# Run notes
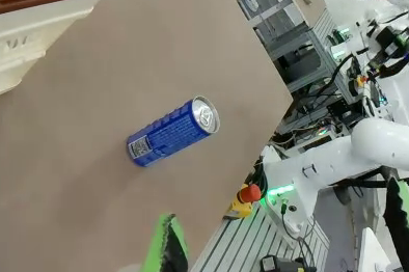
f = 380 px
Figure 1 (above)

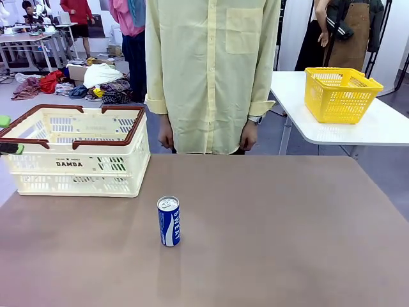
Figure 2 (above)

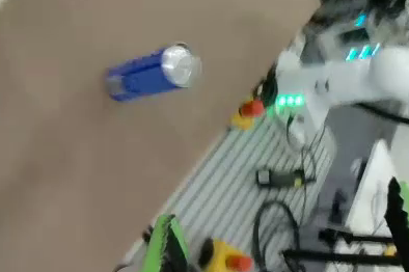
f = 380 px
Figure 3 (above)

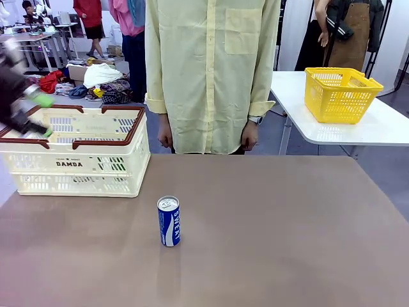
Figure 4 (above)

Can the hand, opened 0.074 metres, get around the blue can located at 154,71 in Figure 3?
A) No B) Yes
B
